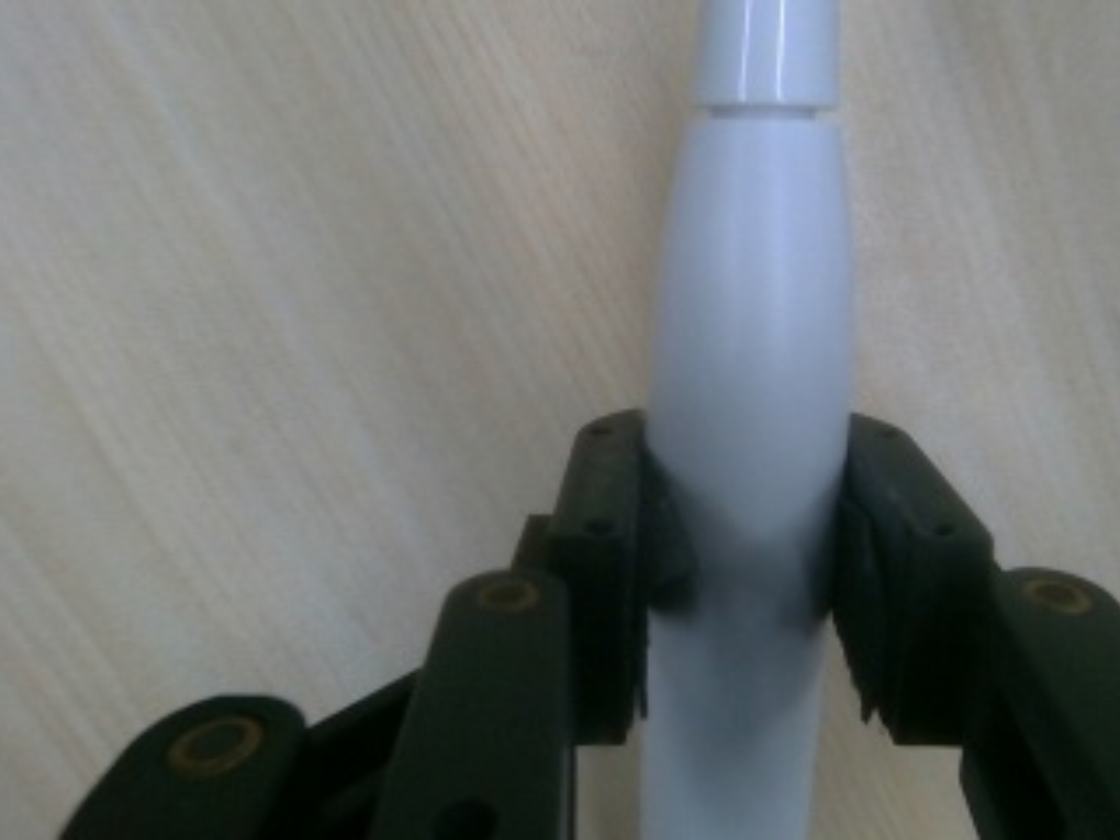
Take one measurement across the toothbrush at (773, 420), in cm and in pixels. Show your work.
True span ≈ 2.3 cm
Edges: (648, 418), (848, 422)
Apparent span = sqrt((848 - 648)^2 + (422 - 418)^2) = 200 px
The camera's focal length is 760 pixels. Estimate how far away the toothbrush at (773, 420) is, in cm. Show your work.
Distance = focal length * true span / apparent span = 760 * 2.3 / 200 = 8.7 cm
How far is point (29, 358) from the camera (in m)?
0.122
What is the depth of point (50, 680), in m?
0.134
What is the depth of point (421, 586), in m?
0.133
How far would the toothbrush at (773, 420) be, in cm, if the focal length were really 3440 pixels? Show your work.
Distance = focal length * true span / apparent span = 3440 * 2.3 / 200 = 39.6 cm
